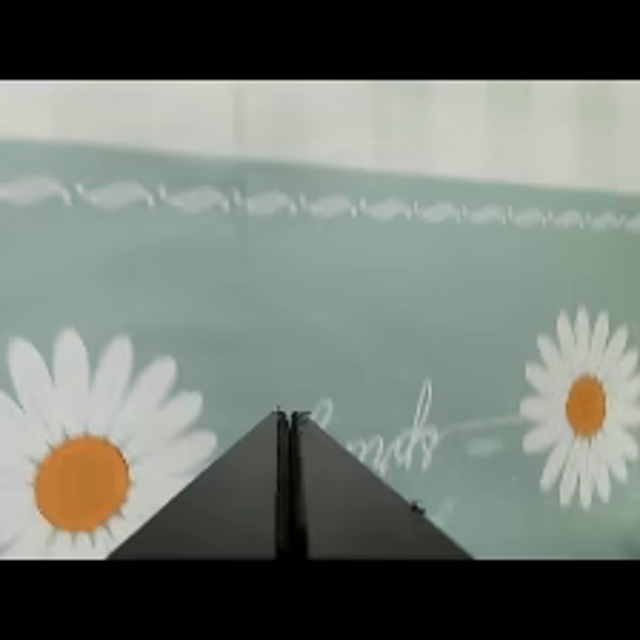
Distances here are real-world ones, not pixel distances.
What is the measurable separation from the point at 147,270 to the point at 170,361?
4.1 centimetres

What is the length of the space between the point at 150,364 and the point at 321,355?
86 millimetres

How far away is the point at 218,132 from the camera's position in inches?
12.11

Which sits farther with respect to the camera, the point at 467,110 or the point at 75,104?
the point at 467,110

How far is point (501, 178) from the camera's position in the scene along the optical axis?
396 mm

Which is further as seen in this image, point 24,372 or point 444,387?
point 444,387

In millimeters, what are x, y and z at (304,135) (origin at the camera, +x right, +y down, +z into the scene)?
(3, -94, 330)

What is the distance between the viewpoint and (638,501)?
462 mm

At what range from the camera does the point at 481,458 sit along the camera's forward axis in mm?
389

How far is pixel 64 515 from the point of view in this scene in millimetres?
276

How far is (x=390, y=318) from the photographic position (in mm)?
358

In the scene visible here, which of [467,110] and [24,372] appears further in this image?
[467,110]

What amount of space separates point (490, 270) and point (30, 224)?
9.76 inches

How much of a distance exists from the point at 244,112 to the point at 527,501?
27.4 centimetres

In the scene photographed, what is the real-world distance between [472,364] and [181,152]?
19.8 cm

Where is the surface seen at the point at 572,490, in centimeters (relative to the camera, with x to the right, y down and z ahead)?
(17.2, 10.0, 42.9)

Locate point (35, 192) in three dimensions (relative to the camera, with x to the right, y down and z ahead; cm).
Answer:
(-10.3, -5.4, 26.9)

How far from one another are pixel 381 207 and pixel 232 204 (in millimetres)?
84

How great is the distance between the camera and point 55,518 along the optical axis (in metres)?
0.274

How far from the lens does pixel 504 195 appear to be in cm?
39.7

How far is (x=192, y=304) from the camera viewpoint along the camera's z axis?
304 mm
